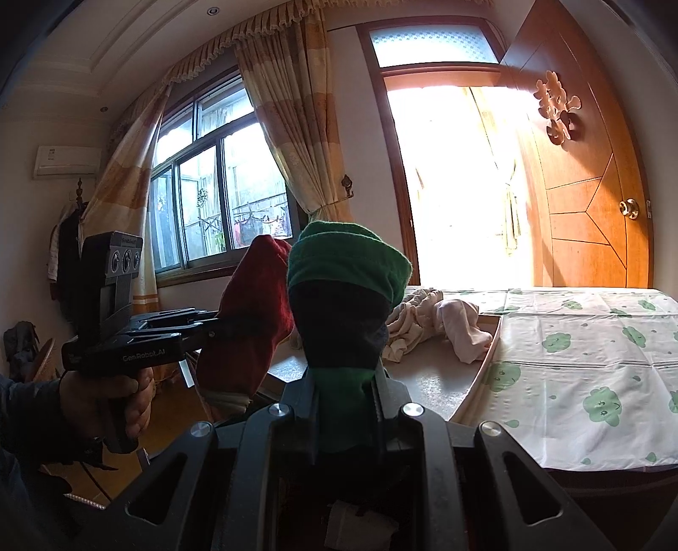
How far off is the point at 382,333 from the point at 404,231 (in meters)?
1.207

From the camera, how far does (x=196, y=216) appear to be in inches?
66.59

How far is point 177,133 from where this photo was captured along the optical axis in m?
1.575

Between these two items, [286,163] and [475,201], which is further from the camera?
[475,201]

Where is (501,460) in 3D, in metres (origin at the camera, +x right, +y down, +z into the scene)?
(0.045, 0.047, 0.051)

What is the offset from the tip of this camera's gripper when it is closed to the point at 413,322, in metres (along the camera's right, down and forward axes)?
(0.088, 0.002, 0.184)

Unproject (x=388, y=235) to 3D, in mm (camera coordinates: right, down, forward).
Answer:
(235, -274, 1259)

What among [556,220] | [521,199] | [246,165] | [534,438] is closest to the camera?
[534,438]

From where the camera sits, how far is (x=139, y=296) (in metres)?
1.461

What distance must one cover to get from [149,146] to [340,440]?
7.482 feet

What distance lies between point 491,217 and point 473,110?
3.825 ft

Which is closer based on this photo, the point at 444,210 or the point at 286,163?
the point at 286,163

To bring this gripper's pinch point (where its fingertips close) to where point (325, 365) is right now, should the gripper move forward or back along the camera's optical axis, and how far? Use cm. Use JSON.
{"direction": "back", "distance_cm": 3.1}

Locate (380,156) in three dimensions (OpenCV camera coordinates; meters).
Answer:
(0.195, -0.673, 1.165)

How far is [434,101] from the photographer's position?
2042 mm

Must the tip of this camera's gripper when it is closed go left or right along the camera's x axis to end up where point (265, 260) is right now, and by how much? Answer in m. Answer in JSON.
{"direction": "left", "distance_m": 0.062}

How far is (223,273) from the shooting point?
59.72 inches

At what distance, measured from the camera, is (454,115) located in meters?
2.041

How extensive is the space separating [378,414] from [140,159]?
7.317 feet

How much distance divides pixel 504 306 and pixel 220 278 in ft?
5.093

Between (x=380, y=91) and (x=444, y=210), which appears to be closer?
(x=380, y=91)

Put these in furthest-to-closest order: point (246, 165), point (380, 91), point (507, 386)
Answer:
point (246, 165), point (380, 91), point (507, 386)

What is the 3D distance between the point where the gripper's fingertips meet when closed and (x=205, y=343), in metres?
0.112

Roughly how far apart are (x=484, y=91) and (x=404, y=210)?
85.28 inches

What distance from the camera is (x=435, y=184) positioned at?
234.9 centimetres

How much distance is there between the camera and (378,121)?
1.118 metres

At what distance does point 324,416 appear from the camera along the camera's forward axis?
0.090 meters
